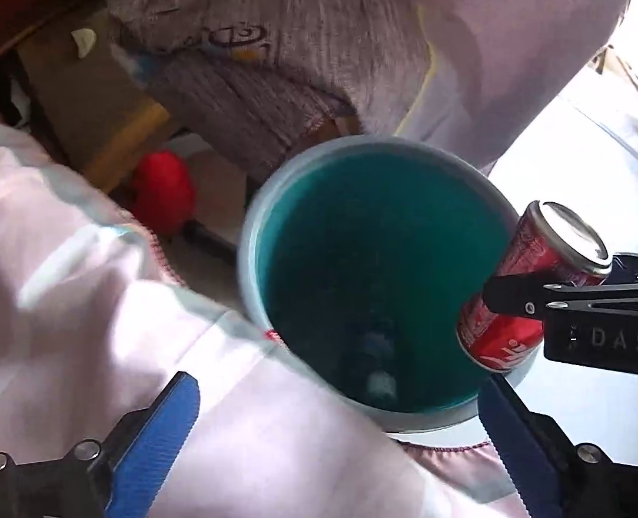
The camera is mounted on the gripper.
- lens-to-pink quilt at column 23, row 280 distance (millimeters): 125
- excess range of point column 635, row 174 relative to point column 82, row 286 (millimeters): 993
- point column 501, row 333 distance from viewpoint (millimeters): 167
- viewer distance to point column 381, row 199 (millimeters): 341
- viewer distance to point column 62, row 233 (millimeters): 143
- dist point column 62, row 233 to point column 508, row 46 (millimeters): 554
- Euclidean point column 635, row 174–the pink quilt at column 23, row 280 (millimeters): 1879
